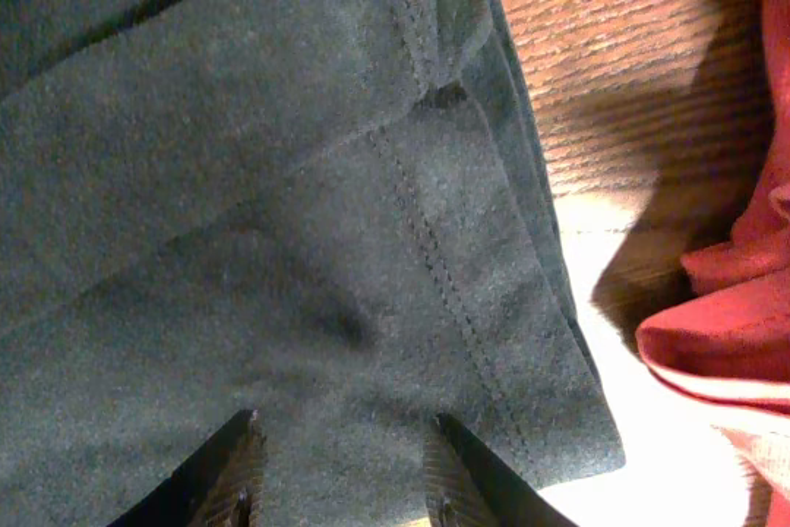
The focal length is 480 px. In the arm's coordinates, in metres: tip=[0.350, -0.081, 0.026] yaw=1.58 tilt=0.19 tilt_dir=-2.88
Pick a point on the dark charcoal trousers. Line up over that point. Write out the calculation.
Dark charcoal trousers: at (218, 214)
Spot straight below the gripper: (348, 363)
Error right in the image ~ -0.033 m
Error up in the image ~ 0.039 m
Image right, in the arm's axes = (cos(yaw), sin(yaw)) = (cos(1.58), sin(1.58)) = (-0.009, 1.000)
Image up, in the arm's axes = (-sin(yaw), cos(yaw)) = (-1.000, -0.009)
Move = error right * image right + error up * image up = -0.033 * (-0.009, 1.000) + 0.039 * (-1.000, -0.009) = (-0.039, -0.033) m
Goal = tip + move = (0.350, -0.081) + (-0.039, -0.033) = (0.311, -0.114) m
Distance to move = sqrt((-0.039)**2 + (-0.033)**2) = 0.051 m
Lined up already (within 0.02 m)? 0.051 >= 0.02, so no
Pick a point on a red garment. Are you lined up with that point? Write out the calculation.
Red garment: at (729, 344)
Spot straight below the gripper: (348, 363)
Error right in the image ~ 0.083 m
Error up in the image ~ 0.015 m
Image right, in the arm's axes = (cos(yaw), sin(yaw)) = (cos(1.58), sin(1.58)) = (-0.009, 1.000)
Image up, in the arm's axes = (-sin(yaw), cos(yaw)) = (-1.000, -0.009)
Move = error right * image right + error up * image up = 0.083 * (-0.009, 1.000) + 0.015 * (-1.000, -0.009) = (-0.016, 0.083) m
Goal = tip + move = (0.350, -0.081) + (-0.016, 0.083) = (0.334, 0.002) m
Distance to move = sqrt((-0.016)**2 + 0.083**2) = 0.085 m
Lined up (within 0.02 m)? 0.085 >= 0.02, so no
